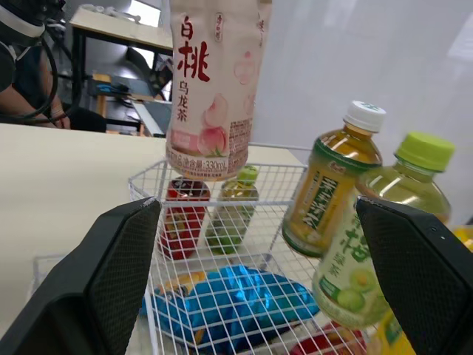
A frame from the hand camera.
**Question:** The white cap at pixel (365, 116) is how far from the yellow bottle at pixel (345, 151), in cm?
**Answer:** approx 3.4 cm

